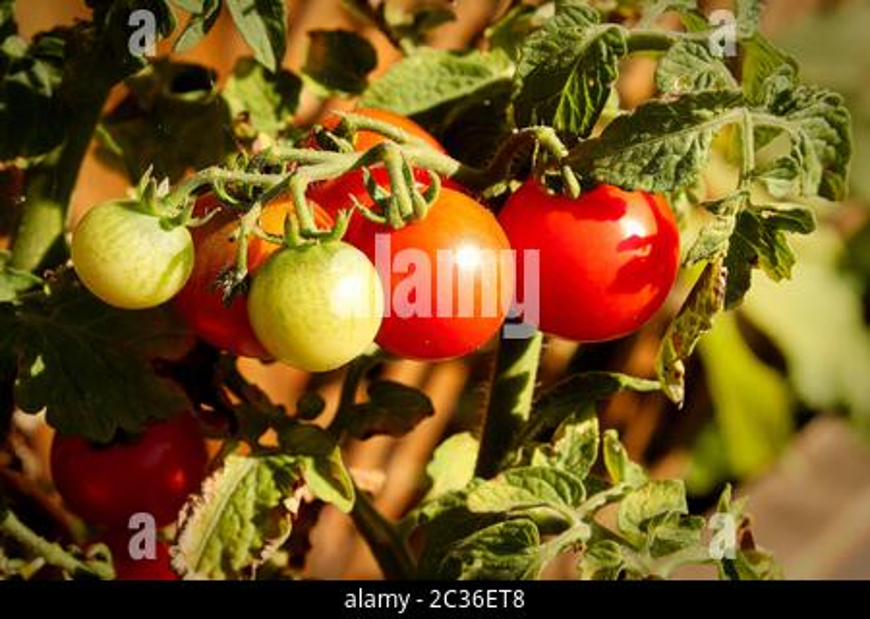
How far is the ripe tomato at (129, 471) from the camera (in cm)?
48.4
